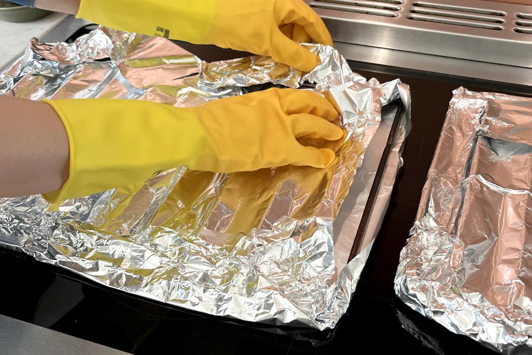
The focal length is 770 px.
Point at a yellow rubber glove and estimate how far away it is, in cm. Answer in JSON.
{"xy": [190, 137], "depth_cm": 73.1}
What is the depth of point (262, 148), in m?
0.770
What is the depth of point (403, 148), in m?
0.834
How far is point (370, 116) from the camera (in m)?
0.826
